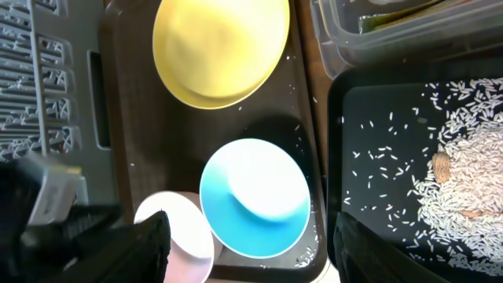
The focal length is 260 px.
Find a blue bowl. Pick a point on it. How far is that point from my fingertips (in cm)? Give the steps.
Where the fingertips would meet: at (248, 234), depth ≈ 9.5 cm
Blue bowl: at (257, 232), depth ≈ 28.6 cm
Ahead = object depth − fingertip depth = 28.6 − 9.5 = 19.1 cm
Right of the fingertips ≈ 0.9 cm
Down from the fingertips ≈ 6.8 cm
Total distance = √(ahead² + right² + down²) = √(19.1² + 0.9² + 6.8²) = 20.3 cm
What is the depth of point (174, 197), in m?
0.309
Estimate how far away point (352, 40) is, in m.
0.166
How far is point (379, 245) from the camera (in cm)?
7.2
